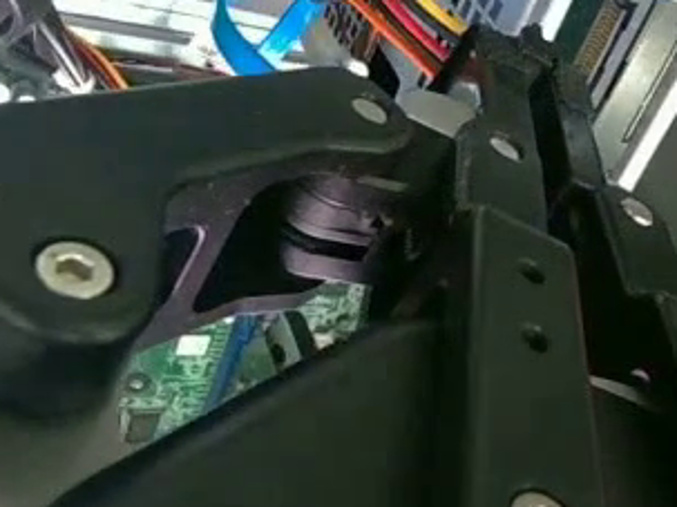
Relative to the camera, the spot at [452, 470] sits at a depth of 68 millimeters.
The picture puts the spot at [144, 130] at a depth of 90 millimeters.
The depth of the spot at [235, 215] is 101 millimeters.
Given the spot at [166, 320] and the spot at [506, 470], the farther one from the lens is the spot at [166, 320].
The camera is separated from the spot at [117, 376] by 75 millimeters.
